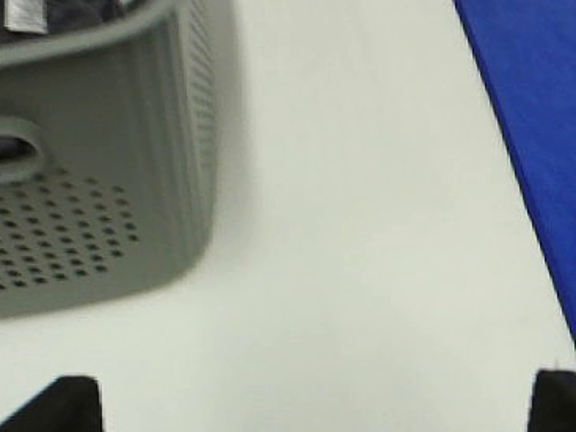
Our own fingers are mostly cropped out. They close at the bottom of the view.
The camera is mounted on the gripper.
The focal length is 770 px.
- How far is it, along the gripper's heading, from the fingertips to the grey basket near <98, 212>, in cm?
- About 25.1 cm
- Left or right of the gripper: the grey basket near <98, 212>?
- Left
